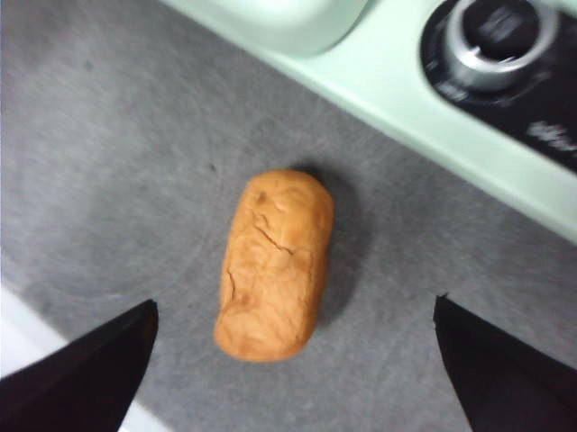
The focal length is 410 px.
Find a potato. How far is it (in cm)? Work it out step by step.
Pixel: (275, 263)
Endpoints: (262, 361), (287, 170)
Span in pixels = √((287 − 262)² + (361 − 170)²) = 193 px
Actual span ≈ 8.9 cm
Distance from the camera = focal length × actual span ÷ span in pixels = 410 × 8.9 ÷ 193 = 18.9 cm
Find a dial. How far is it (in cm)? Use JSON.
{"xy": [493, 36], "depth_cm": 13.7}
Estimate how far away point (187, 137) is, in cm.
24.2
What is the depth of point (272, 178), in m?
0.192
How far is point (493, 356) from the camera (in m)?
0.091
